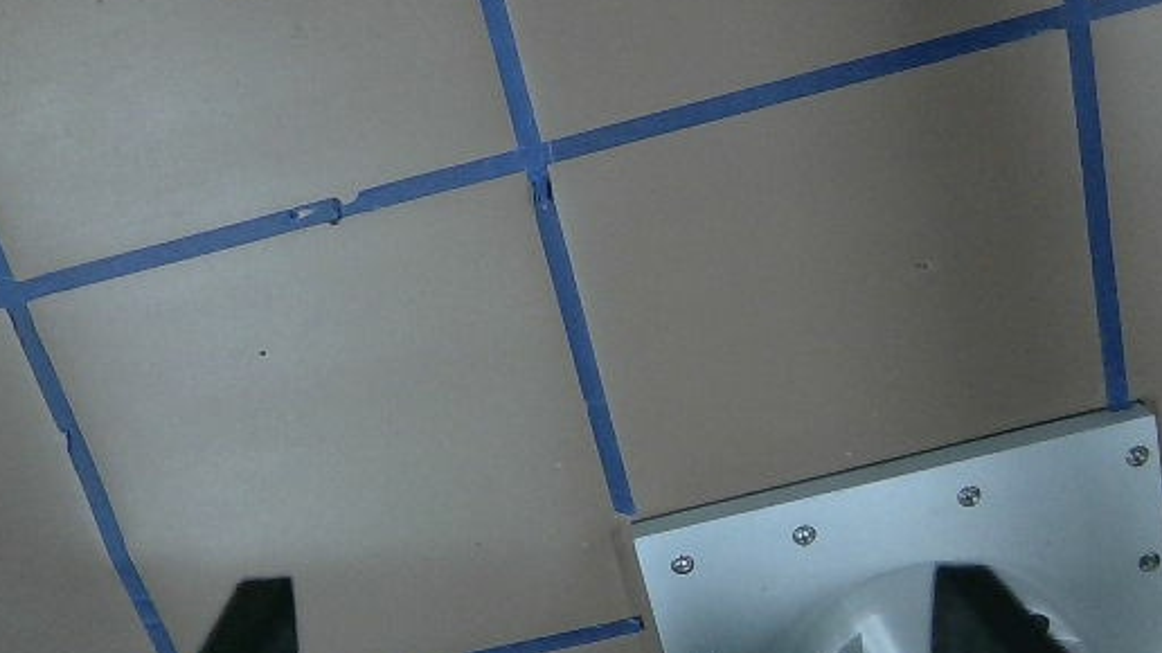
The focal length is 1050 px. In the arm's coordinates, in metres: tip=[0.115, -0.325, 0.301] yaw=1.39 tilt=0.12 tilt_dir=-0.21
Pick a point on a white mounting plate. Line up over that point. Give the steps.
White mounting plate: at (1068, 516)
Spot straight below the gripper: (558, 185)
Offset right in the picture ≈ 0.243 m
Offset up in the picture ≈ -0.170 m
Picture right, in the arm's axes = (cos(yaw), sin(yaw)) = (cos(1.39), sin(1.39)) = (0.180, 0.984)
Picture up, in the arm's axes = (-sin(yaw), cos(yaw)) = (-0.984, 0.180)
Move = offset right × picture right + offset up × picture up = 0.243 × (0.180, 0.984) + (-0.170) × (-0.984, 0.180) = (0.211, 0.209) m
New position = tip + move = (0.115, -0.325) + (0.211, 0.209) = (0.326, -0.116) m
Distance to move = √(0.211² + 0.209²) = 0.297 m
Lined up to begin with (within 0.02 m)? 0.297 ≥ 0.02, so no
